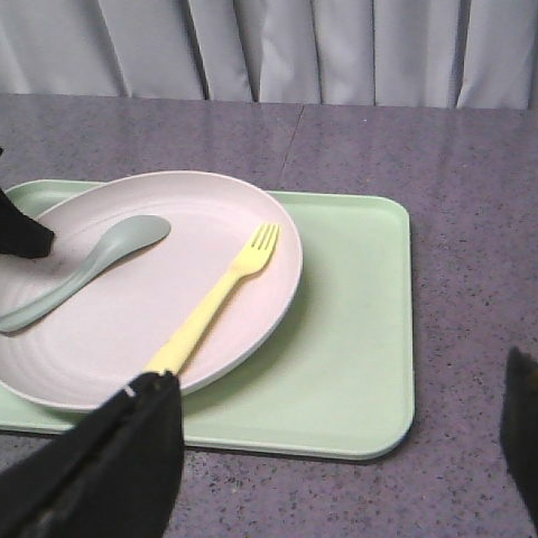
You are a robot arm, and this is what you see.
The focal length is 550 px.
how far is the fork in front of gripper along the direction its pointing
30.9 cm

Looking down the gripper's axis, how far ahead of the tips is the plate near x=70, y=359?
22.2 cm

If the jaws kept going straight ahead, would they pass within 5 cm of the fork? (Y/N)
N

